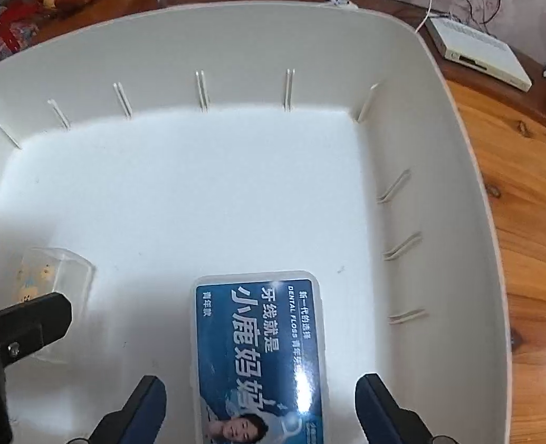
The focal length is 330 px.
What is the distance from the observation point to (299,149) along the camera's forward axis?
0.215 m

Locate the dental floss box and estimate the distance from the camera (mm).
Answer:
[261, 368], 126 mm

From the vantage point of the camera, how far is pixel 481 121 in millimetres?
247

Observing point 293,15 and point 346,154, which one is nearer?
point 293,15

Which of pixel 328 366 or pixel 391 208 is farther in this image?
pixel 391 208

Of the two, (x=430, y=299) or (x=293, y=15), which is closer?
(x=430, y=299)

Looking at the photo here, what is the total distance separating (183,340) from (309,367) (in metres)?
0.073

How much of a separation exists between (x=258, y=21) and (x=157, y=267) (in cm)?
15.6

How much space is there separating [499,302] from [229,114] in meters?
0.202

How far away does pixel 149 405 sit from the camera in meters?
0.083

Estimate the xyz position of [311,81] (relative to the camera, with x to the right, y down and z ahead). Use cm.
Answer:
(2.6, -9.7, 20.6)

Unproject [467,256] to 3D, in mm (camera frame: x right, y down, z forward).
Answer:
(76, 10, 111)

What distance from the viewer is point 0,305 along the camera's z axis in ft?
0.539

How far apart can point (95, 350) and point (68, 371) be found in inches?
0.93

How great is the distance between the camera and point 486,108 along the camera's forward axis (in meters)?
0.257

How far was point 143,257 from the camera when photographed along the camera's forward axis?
0.181 meters

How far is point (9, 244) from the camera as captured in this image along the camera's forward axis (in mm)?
184

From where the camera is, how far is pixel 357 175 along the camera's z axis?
0.684ft
